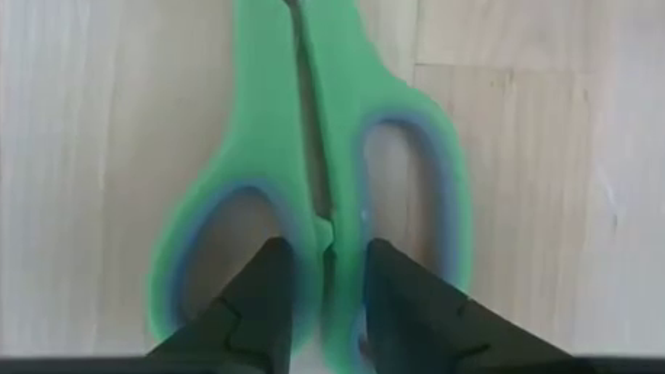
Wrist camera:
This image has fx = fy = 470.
Looking at this photo, what's the depth of the point at (381, 128)? Roughly is fine. Answer: 4 inches
Range to the point at (156, 100)? Roughly is fine. Answer: 4 inches
distance from camera to the point at (204, 294)? Roughly is fine. Answer: 4 inches
What distance separates the point at (289, 286) from the camera? Roughly is fine. Answer: 3 inches
How distant is the point at (381, 128) from the point at (141, 145)? Roughly is fine. Answer: 2 inches
Work out how far the point at (141, 145) is from the camera's viewpoint. Roughly is fine. Answer: 4 inches
